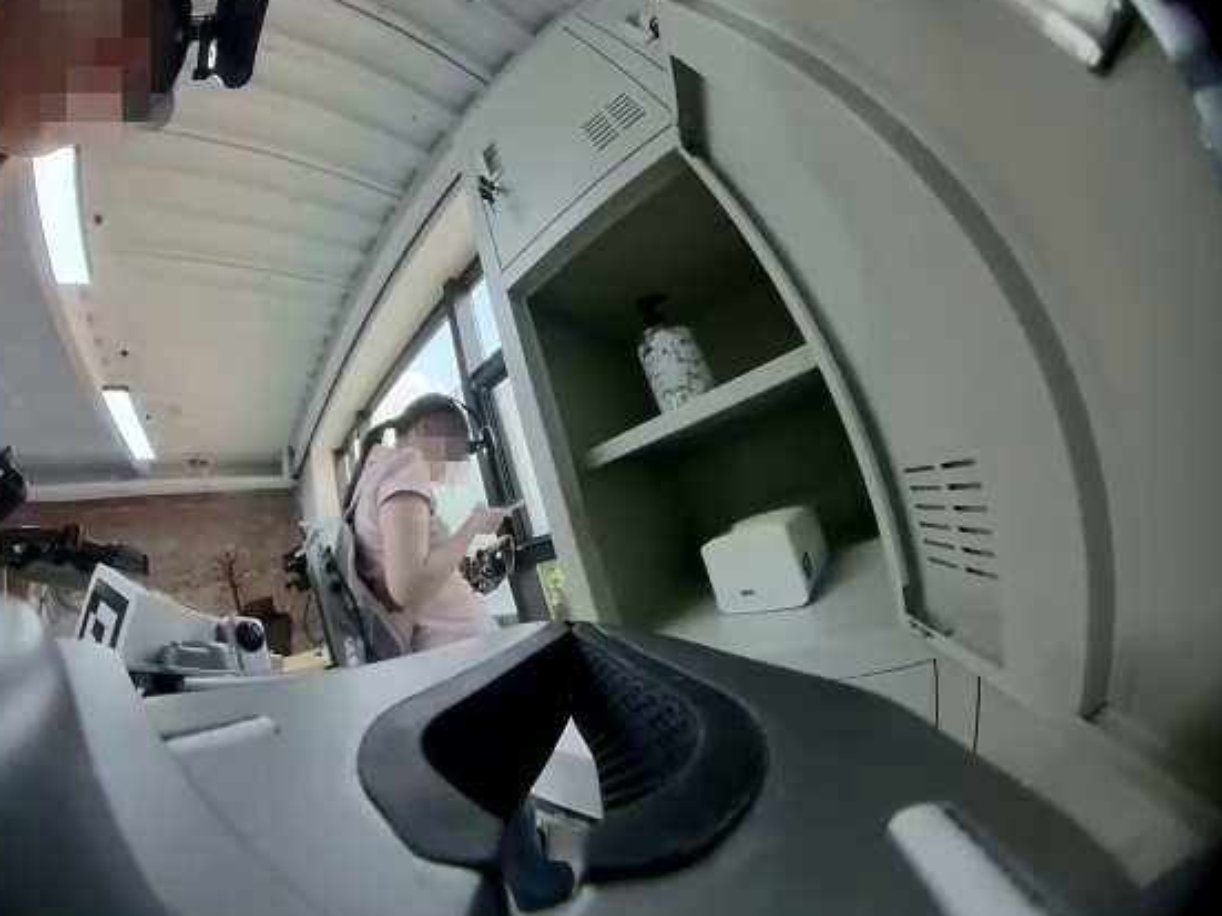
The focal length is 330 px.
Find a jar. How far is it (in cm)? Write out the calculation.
Pixel: (675, 367)
Endpoints: (640, 361), (695, 337)
Size in pixels = √((695 − 640)² + (361 − 337)²) = 60 px
Real size ≈ 6.9 cm
Depth = focal length × real size / size in pixels = 330 × 6.9 / 60 = 38.0 cm
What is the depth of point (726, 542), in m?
0.301
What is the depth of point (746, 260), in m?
0.434
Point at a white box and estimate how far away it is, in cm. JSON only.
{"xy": [764, 560], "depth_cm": 27.1}
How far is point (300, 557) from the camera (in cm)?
54.6
